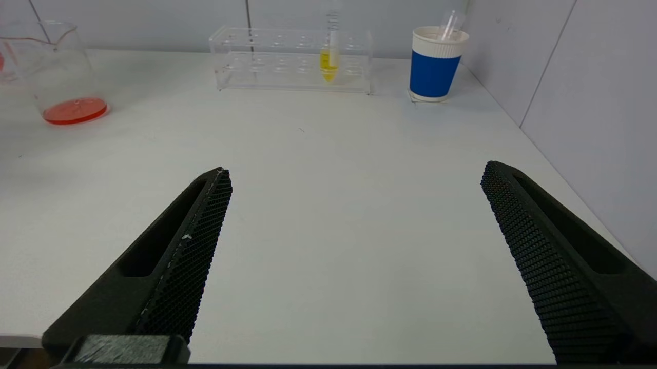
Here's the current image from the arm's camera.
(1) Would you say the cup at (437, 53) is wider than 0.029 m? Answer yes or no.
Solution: yes
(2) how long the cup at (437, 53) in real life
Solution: 0.09 m
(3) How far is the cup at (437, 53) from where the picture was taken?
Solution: 0.45 m
